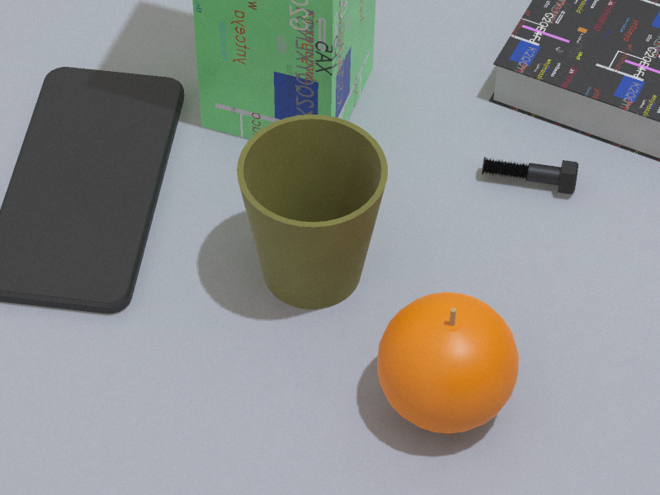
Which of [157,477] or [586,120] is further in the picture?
[586,120]

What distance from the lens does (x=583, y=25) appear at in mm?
928

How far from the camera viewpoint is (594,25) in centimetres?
92.8

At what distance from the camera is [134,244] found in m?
0.854

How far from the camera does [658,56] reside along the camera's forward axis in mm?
913

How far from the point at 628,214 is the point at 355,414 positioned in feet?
0.622

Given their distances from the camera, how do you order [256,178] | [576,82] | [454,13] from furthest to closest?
[454,13] → [576,82] → [256,178]

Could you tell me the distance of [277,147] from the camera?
0.822 meters

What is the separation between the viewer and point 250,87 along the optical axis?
34.62 inches

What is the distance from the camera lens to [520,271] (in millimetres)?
856

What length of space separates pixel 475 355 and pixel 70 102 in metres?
0.290

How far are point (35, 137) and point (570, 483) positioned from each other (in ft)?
1.107

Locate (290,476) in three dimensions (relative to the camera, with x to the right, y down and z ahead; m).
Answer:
(-0.018, 0.105, 0.779)

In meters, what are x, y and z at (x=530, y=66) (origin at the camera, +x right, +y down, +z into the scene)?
(0.107, -0.097, 0.907)

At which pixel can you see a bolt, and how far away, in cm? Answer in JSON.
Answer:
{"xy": [537, 172], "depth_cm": 88.3}

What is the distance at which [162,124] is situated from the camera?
2.975ft

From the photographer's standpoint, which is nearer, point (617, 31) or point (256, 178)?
point (256, 178)

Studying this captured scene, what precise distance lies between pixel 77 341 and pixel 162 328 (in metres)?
0.042
